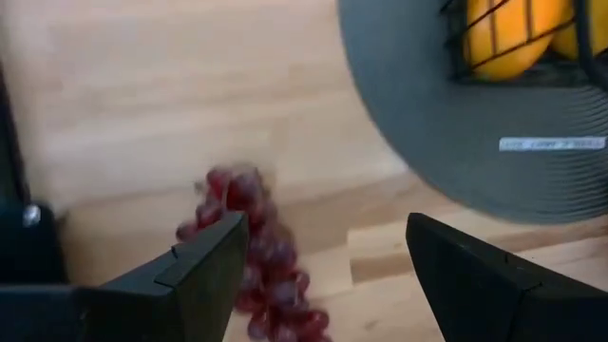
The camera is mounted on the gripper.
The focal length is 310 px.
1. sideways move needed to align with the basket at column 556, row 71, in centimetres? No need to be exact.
Right by 19 centimeters.
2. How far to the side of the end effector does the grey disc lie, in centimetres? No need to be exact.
Right by 10 centimeters.
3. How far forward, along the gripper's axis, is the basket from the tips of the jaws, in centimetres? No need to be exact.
17 centimeters.
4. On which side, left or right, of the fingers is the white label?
Right.
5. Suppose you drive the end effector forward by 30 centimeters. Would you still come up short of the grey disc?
Nope.
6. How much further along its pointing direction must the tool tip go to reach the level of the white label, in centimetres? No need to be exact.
16 centimeters.
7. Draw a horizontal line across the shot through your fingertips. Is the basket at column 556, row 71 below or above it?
Above.
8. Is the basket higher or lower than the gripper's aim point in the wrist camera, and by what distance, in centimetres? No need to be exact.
Up by 5 centimeters.
